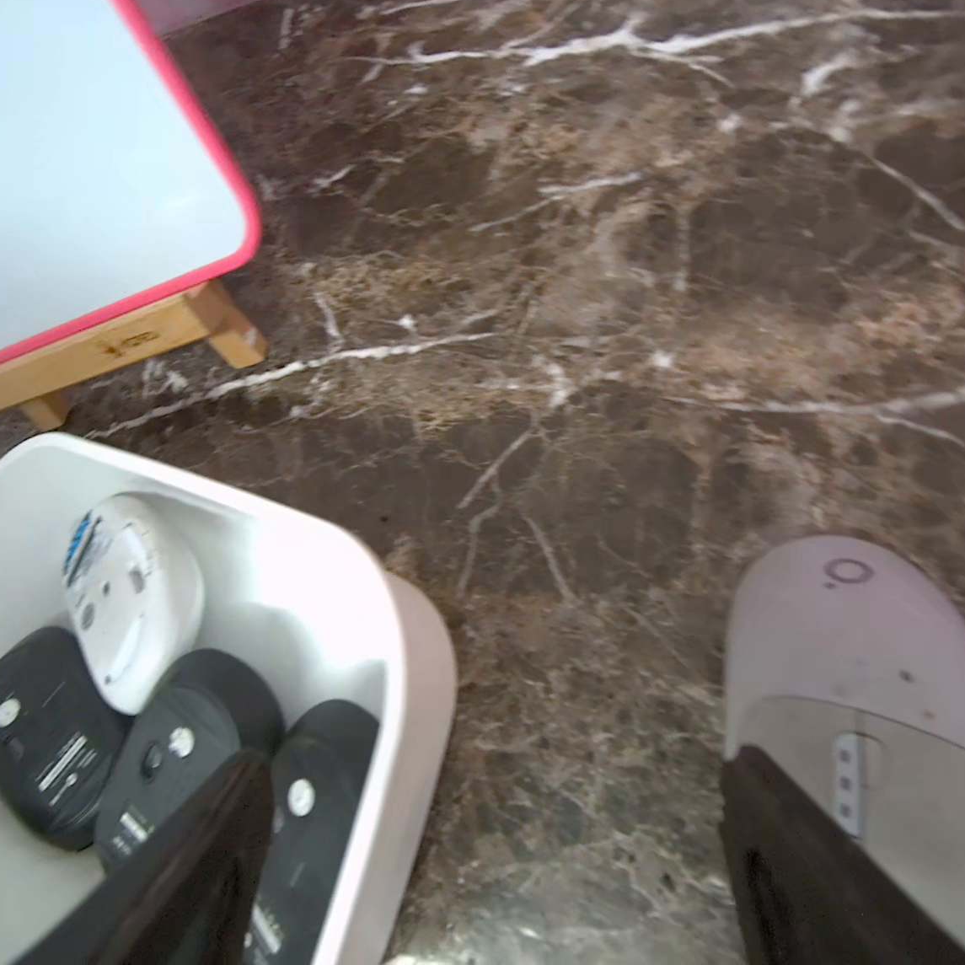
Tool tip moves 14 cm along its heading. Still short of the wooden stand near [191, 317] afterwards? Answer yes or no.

Yes

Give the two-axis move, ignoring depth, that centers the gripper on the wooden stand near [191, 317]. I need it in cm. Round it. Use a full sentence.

The in-plane displacement between the gripper axis and the wooden stand near [191, 317] amounts to 14 cm left and 3 cm up.

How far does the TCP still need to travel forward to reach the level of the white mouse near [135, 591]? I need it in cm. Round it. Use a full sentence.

Measured along the approach axis, the fingertips are short of the white mouse near [135, 591] by 13 cm.

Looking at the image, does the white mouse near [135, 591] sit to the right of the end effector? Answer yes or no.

No

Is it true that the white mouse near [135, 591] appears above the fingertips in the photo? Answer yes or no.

Yes.

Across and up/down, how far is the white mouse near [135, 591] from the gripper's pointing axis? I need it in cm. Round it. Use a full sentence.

The alignment correction needed for the white mouse near [135, 591] in the gripper frame is 15 cm left and 7 cm down.

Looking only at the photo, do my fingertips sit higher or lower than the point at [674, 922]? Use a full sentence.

In the photo, the fingertips appear higher than the point at [674, 922].

